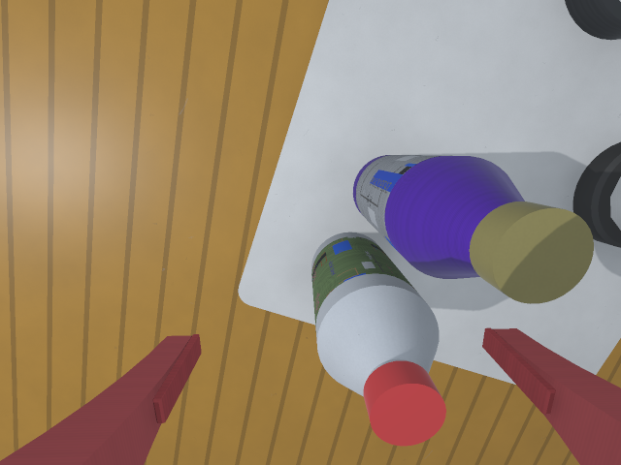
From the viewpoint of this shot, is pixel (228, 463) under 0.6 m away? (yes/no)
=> Yes
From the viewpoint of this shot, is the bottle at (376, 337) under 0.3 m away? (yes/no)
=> Yes
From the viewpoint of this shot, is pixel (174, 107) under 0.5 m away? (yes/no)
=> Yes
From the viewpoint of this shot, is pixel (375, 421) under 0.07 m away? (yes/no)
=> No
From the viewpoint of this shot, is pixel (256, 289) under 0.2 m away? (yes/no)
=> No
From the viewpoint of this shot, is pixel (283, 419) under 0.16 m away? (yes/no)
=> No
